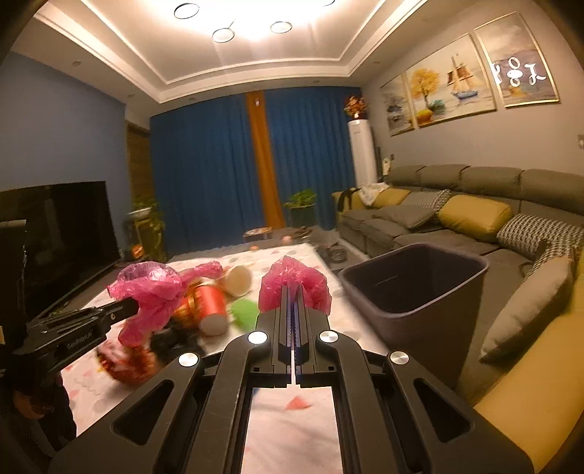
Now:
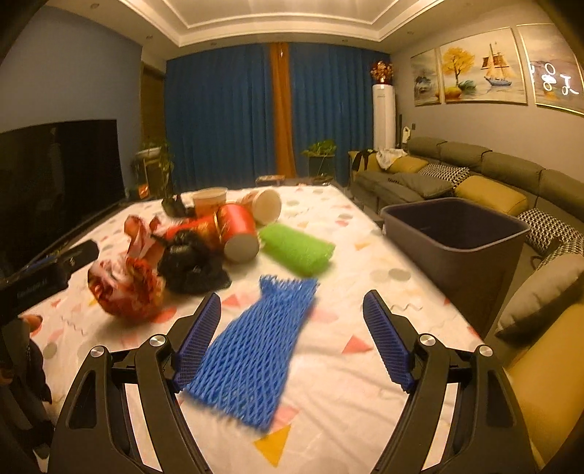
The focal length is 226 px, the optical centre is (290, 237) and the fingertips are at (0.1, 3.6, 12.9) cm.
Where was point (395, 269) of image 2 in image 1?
[347, 330]
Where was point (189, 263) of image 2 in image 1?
[172, 341]
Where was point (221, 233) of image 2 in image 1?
[196, 313]
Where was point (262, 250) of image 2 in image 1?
[233, 323]
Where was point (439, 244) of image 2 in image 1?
[380, 312]
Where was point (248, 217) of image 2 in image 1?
[219, 297]
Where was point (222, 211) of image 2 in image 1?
[197, 293]
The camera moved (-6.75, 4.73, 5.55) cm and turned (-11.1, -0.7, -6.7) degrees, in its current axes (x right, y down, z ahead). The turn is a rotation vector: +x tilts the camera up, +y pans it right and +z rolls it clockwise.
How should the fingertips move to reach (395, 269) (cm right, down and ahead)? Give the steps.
Match in image 1: (347, 330)
Lens distortion: too large to triangulate
Depth by eye ≈ 28.6 cm
Right of the camera ≈ 14.6 cm
Down from the camera ≈ 4.4 cm
Offset = (right, down, depth) - fingertips = (14.6, 4.4, 28.6) - (0.1, 3.6, 12.9) = (14.5, 0.8, 15.7) cm
Between the fingers? no
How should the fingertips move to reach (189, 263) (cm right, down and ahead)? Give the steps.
Match in image 1: (172, 341)
Lens distortion: too large to triangulate
Depth by eye ≈ 24.3 cm
Right of the camera ≈ -11.7 cm
Down from the camera ≈ 2.9 cm
Offset = (right, down, depth) - fingertips = (-11.7, 2.9, 24.3) - (0.1, 3.6, 12.9) = (-11.8, -0.7, 11.4) cm
Between the fingers? no
